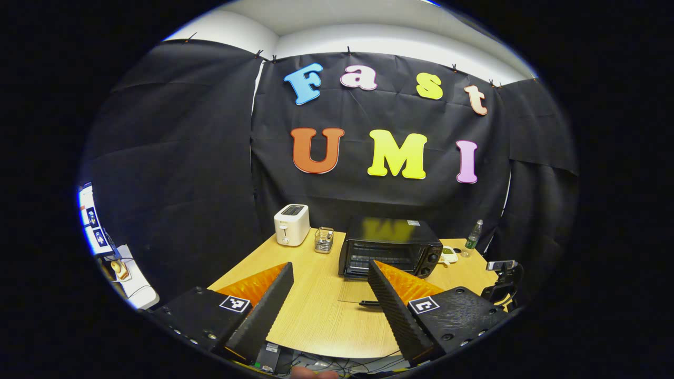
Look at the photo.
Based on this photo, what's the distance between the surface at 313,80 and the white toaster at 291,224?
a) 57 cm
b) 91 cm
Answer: b
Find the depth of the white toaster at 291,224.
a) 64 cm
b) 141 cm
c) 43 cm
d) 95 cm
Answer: a
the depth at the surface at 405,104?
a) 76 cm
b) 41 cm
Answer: a
